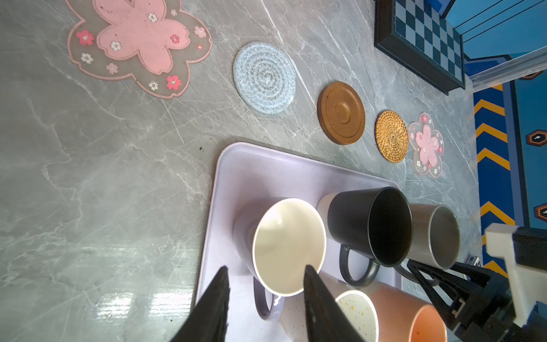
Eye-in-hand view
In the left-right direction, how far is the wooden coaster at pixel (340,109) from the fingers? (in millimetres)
Right 143mm
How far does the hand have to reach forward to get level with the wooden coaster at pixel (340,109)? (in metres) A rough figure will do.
Approx. 0.30m
